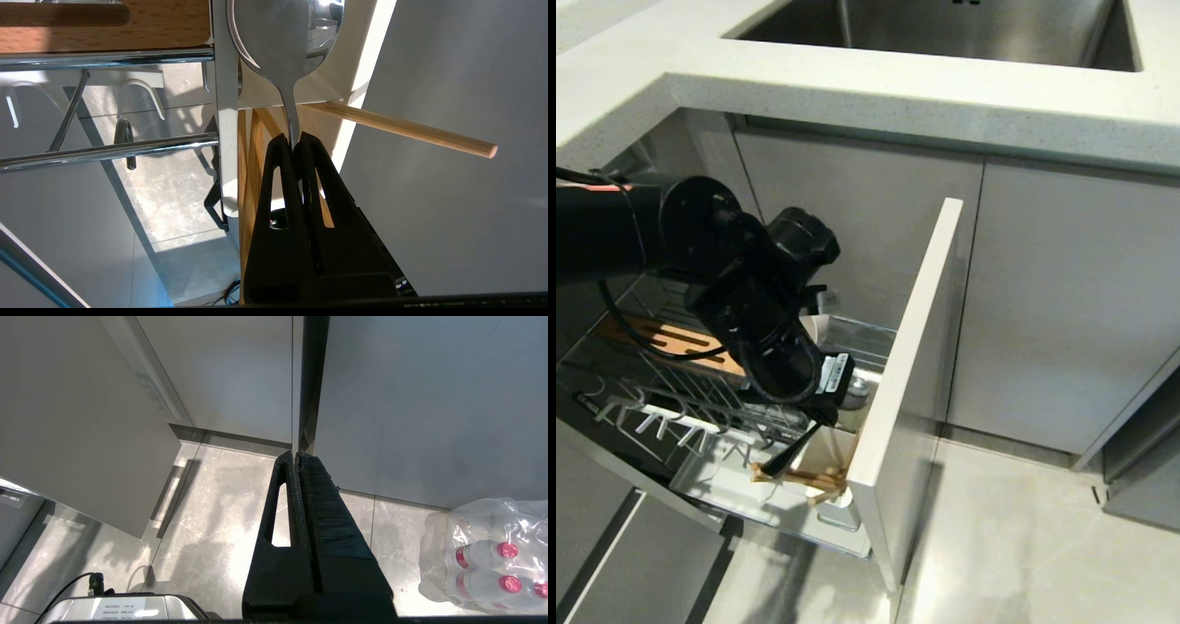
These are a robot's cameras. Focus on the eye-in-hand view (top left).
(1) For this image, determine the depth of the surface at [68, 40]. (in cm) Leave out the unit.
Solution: 9.9
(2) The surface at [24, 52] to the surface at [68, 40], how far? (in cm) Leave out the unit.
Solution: 1.6
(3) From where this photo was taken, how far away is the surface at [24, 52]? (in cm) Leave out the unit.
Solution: 9.9
